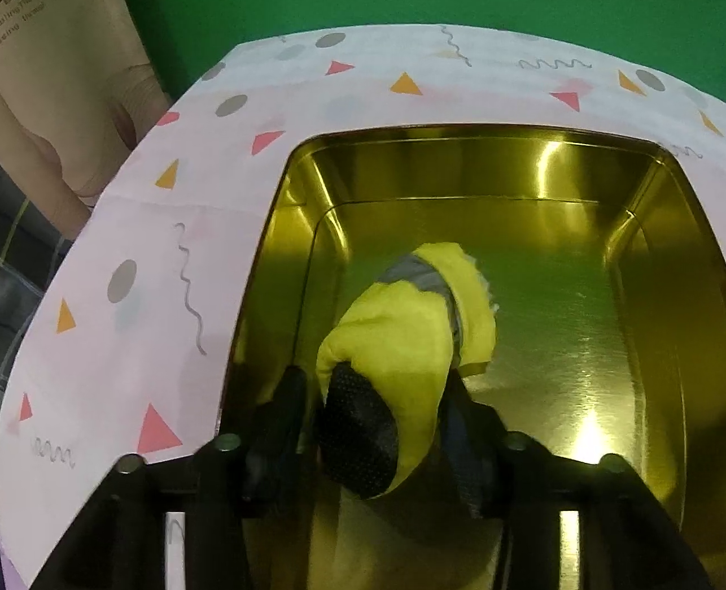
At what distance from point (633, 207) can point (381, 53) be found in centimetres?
23.1

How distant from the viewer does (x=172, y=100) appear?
404 mm

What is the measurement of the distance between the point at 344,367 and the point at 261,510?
5.0 cm

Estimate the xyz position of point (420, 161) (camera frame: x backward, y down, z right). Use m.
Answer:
(-0.140, -0.057, 0.024)

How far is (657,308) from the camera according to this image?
11.5 cm

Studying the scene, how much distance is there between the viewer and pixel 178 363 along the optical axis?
154 millimetres

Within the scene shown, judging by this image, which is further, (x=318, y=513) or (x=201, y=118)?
(x=201, y=118)

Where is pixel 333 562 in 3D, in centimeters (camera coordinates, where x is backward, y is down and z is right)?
(-10.4, 10.3, -1.2)

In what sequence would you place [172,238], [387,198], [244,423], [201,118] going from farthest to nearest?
[201,118] > [172,238] > [387,198] > [244,423]

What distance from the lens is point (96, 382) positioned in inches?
6.28

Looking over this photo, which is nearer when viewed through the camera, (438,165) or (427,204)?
(438,165)

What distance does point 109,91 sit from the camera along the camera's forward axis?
11.12 inches

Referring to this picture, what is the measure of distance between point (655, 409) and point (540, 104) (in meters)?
0.195

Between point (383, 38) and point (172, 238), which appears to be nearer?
point (172, 238)

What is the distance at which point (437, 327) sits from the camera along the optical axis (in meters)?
0.098

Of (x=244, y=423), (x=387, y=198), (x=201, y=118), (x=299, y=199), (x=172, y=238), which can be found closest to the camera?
(x=244, y=423)

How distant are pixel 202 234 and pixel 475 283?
157mm

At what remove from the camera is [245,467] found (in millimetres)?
72

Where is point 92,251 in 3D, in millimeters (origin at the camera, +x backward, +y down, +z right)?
(-214, -33, -216)

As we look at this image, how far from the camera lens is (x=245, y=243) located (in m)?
0.176

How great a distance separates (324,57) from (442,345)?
285 mm

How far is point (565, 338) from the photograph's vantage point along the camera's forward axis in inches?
4.90

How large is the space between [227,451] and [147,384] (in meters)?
0.112
